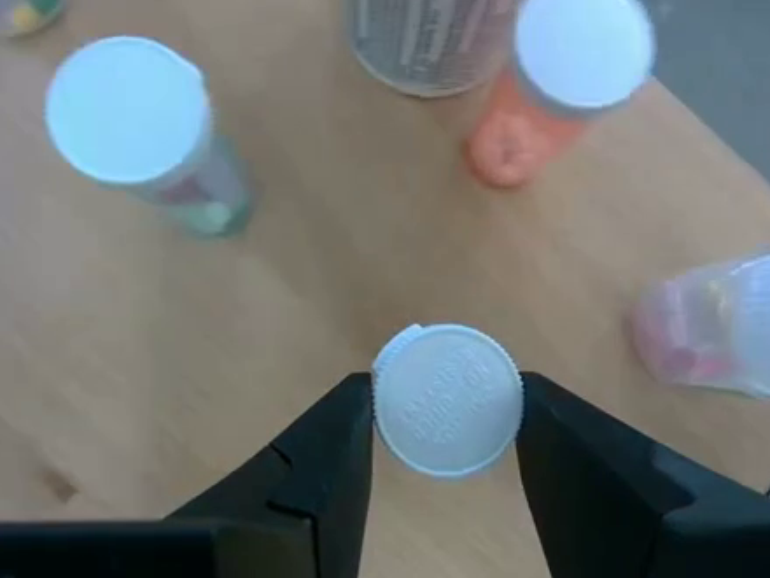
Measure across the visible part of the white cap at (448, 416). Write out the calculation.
Real size: about 2.7 cm
Endpoints: (448, 324), (448, 477)
Size in the image = 477 - 324 = 153 px
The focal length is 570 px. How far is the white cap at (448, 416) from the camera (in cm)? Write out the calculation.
Depth = focal length * real size / size in the image = 570 * 2.7 / 153 = 10.1 cm
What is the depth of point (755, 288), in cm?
11.9
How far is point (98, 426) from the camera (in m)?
0.152
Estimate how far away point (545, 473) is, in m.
0.091
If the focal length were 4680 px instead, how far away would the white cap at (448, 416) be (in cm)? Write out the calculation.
Depth = focal length * real size / size in the image = 4680 * 2.7 / 153 = 82.6 cm
